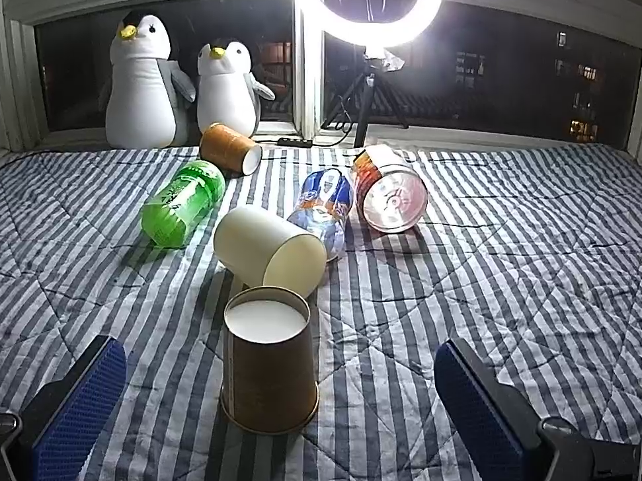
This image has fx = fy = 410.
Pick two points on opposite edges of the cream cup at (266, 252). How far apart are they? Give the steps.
Real size ≈ 11.4 cm
Opposite edges: (215, 227), (320, 279)
Size in the image = √((320 - 215)² + (279 - 227)²) = 117 px
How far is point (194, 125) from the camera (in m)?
0.811
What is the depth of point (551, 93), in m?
0.767
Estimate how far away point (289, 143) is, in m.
0.803
